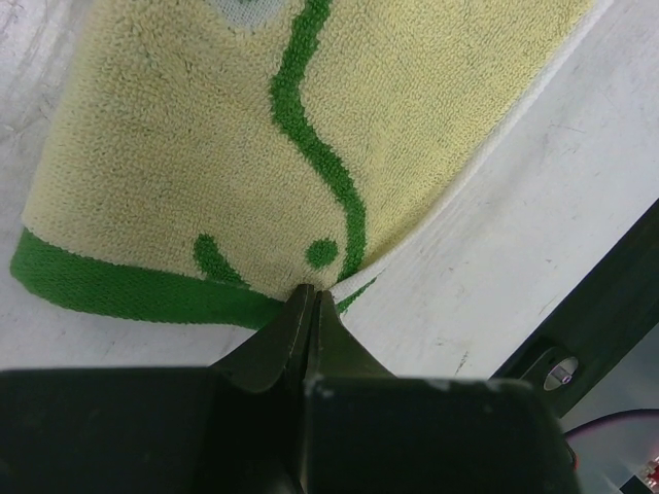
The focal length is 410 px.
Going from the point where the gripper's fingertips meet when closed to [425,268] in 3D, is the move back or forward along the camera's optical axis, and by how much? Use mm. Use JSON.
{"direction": "forward", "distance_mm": 27}

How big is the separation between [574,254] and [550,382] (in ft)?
0.342

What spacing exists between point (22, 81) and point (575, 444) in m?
0.460

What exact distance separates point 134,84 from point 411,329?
0.153m

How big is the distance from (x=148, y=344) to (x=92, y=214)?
54 mm

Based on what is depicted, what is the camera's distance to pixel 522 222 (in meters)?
0.187

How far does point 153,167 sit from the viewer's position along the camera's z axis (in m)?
0.107

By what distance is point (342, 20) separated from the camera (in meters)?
0.105

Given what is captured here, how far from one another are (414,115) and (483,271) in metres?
0.095

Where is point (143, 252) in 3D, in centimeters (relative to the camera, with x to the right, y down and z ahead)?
(-5.3, 0.0, 11.6)

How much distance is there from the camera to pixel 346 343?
9.2cm

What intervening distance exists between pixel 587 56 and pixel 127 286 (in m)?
0.183

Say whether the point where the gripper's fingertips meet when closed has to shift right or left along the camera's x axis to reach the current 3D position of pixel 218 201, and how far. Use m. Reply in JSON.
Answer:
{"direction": "left", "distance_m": 0.027}

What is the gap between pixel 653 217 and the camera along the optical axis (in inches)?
9.15

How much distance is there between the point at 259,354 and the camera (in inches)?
3.35

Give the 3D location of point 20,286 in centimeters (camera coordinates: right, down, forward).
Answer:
(-8.7, 1.0, 11.3)

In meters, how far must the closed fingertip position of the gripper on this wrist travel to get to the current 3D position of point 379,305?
0.039

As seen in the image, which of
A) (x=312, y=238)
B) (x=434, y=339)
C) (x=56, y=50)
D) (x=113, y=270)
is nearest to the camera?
(x=56, y=50)

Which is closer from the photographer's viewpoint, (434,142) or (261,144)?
(261,144)

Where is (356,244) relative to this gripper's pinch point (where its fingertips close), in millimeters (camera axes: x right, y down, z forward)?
(16, -20, -1)

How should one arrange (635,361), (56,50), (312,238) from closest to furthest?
(56,50) < (312,238) < (635,361)

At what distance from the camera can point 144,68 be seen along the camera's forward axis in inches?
3.69

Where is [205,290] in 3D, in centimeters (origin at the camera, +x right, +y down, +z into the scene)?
(-4.0, 1.3, 13.3)

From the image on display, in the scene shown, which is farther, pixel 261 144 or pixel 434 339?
pixel 434 339

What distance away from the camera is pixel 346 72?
114mm

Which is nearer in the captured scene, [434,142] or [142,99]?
[142,99]

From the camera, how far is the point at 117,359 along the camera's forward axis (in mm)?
137
